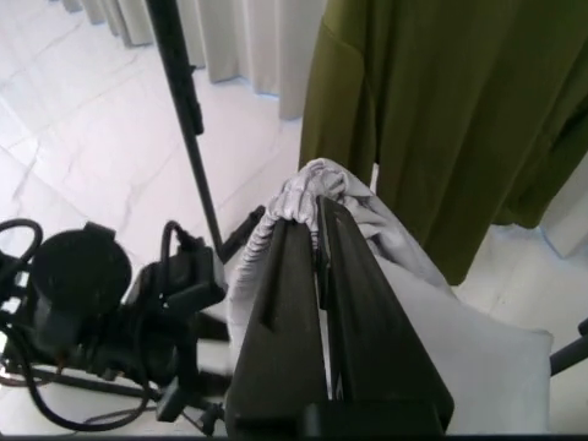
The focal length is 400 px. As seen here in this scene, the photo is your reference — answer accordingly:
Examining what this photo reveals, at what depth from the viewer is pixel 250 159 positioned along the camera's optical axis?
4.521ft

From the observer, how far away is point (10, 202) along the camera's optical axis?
4.081 feet

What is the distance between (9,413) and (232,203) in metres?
0.773

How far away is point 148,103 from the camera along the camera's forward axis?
61.19 inches

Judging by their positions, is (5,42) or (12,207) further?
(5,42)

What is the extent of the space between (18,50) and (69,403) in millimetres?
1683

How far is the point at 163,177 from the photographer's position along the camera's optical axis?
4.332 ft

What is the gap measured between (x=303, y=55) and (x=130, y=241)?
32.34 inches

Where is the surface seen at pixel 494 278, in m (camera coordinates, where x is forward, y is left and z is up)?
(1.106, -0.550, -0.160)

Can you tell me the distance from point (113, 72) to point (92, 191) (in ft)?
2.257

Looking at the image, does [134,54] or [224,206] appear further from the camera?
[134,54]

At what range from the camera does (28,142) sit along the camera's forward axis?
1.410 meters

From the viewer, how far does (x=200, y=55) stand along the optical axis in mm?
1618

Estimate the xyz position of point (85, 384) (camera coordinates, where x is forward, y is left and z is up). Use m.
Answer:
(0.903, 0.489, -0.383)

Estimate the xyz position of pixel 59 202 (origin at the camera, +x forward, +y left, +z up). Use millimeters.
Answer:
(1248, 758, 58)

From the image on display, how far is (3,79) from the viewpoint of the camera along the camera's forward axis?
5.386 ft

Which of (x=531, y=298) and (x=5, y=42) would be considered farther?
(x=5, y=42)

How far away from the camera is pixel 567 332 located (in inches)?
40.06

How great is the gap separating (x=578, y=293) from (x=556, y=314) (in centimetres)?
10.4

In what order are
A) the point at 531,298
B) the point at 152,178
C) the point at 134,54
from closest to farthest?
the point at 531,298 → the point at 152,178 → the point at 134,54

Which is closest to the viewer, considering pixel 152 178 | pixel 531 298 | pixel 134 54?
pixel 531 298

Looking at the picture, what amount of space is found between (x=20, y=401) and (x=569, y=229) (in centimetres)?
145.9

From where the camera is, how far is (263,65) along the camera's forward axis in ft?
4.903
